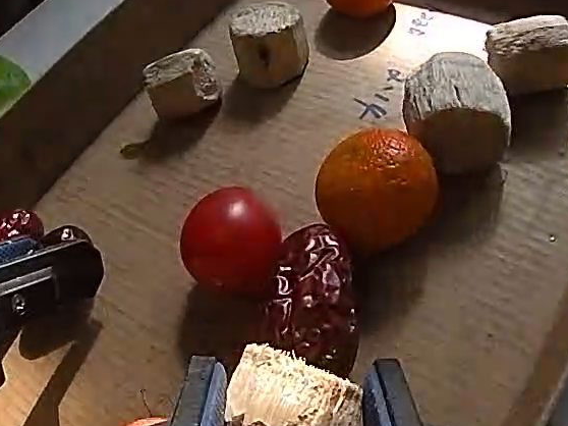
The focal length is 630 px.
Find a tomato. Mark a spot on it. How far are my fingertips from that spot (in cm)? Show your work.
Where the fingertips would meet: pixel (292, 385), depth ≈ 12.9 cm
Tomato: pixel (232, 241), depth ≈ 17.4 cm
Forward = object depth - fingertip depth = 17.4 - 12.9 = 4.5 cm
Right of the fingertips ≈ -1.6 cm
Down from the fingertips ≈ -2.9 cm
Straight-line distance = √(forward² + right² + down²) = √(4.5² + (-1.6)² + (-2.9)²) = 5.6 cm
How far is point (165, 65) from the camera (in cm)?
23.2
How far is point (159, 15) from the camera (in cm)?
26.8
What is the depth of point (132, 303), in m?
0.199
